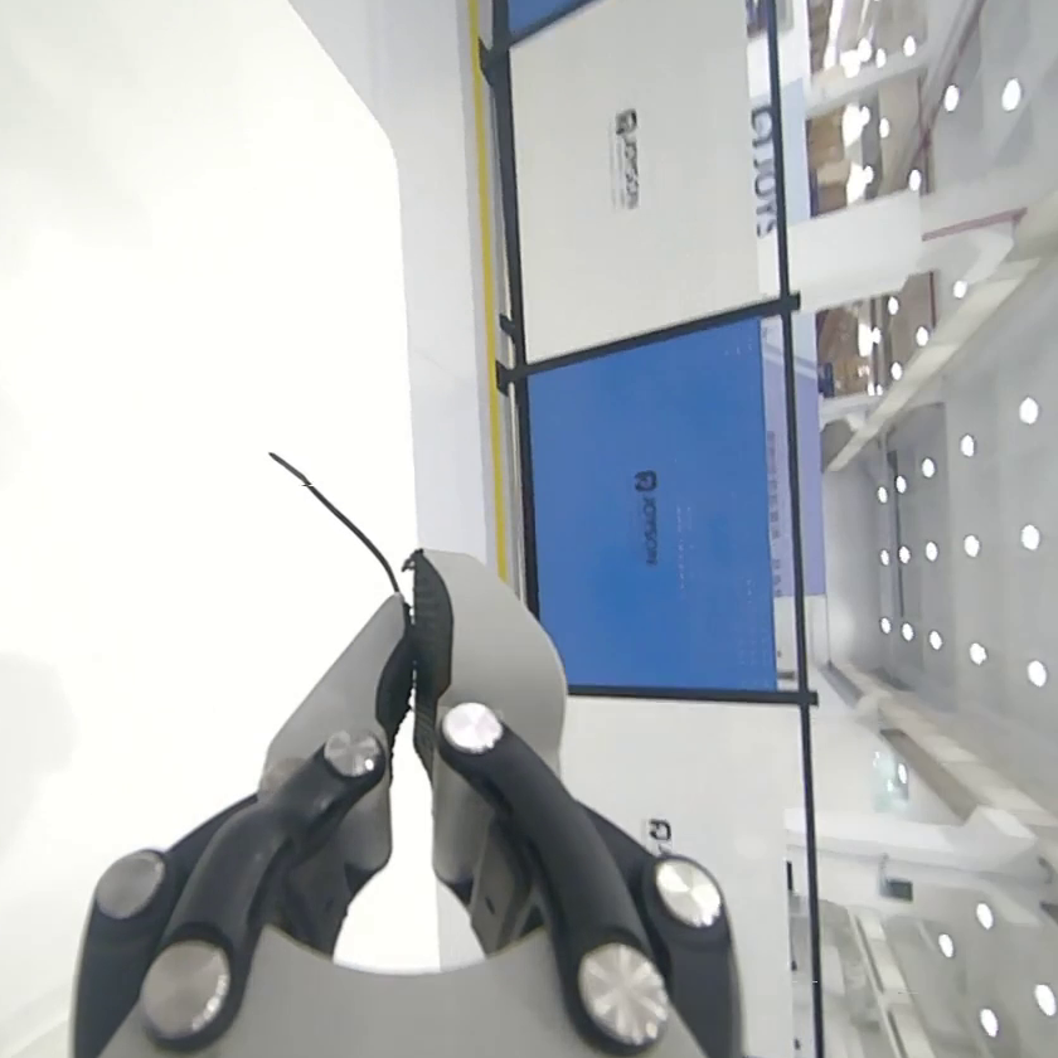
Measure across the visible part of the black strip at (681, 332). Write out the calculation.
Real span ≈ 91.4 cm
Endpoints: (509, 379), (798, 301)
Span in the image = √((798 − 509)² + (379 − 301)²) = 299 px
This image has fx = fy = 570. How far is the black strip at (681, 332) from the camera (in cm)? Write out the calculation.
Depth = focal length × real span ÷ span in the image = 570 × 91.4 ÷ 299 = 174.2 cm
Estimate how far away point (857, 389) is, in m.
4.734
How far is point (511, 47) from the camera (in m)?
2.040
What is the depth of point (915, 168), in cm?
389.1
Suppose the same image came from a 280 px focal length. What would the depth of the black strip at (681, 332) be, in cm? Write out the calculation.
Depth = focal length × real span ÷ span in the image = 280 × 91.4 ÷ 299 = 85.6 cm
